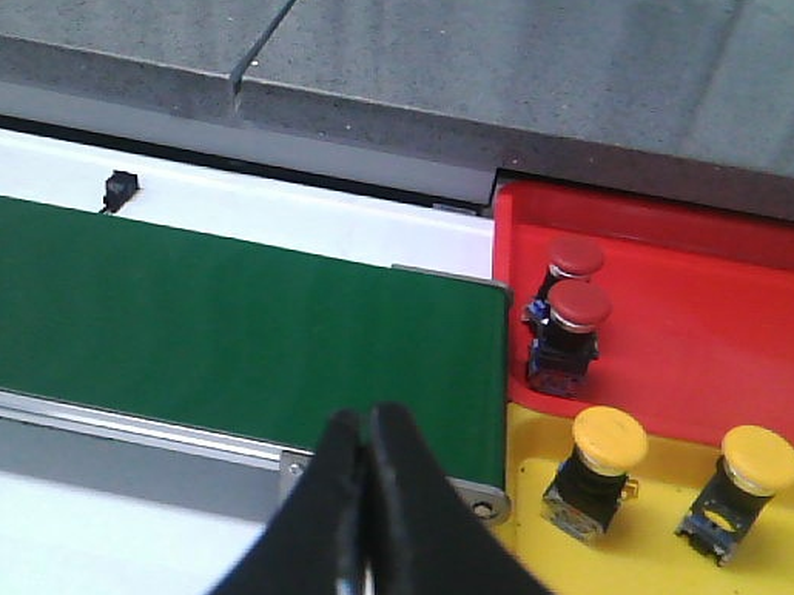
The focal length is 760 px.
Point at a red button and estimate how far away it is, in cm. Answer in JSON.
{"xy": [580, 304], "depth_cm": 46.2}
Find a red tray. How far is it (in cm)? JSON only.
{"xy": [731, 330], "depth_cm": 57.1}
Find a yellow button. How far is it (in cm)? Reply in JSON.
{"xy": [608, 435], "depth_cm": 38.5}
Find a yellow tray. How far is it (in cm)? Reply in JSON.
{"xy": [639, 584], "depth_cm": 40.4}
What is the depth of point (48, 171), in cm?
64.5
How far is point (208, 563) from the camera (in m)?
0.394
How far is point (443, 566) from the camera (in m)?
0.072
